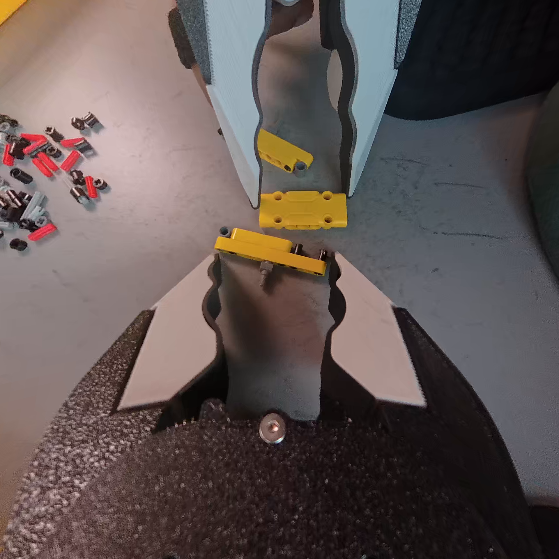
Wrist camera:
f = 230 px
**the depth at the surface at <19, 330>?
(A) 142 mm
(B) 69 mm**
A

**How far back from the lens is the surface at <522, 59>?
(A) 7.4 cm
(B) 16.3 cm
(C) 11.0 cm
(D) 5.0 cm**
B

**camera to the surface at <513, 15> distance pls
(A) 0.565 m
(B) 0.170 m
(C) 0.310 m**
B

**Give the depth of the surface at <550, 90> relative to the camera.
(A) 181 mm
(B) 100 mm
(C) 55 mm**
A

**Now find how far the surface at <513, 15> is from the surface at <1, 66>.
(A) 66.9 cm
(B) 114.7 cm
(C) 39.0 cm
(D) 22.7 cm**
C

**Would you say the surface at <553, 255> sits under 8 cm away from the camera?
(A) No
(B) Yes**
A

